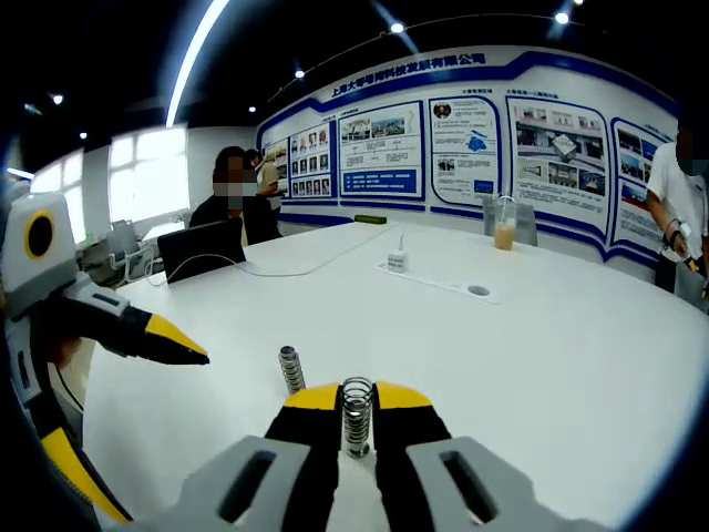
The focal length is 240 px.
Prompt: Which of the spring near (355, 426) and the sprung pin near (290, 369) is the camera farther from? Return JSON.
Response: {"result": "sprung pin"}

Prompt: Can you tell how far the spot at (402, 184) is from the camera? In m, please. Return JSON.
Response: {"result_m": 2.28}

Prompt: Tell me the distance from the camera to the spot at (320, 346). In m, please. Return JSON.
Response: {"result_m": 0.26}

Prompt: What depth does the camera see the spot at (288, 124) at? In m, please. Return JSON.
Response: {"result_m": 3.17}

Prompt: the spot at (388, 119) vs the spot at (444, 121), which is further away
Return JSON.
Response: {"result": "spot at (388, 119)"}

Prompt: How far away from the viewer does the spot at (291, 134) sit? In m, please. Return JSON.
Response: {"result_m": 3.17}

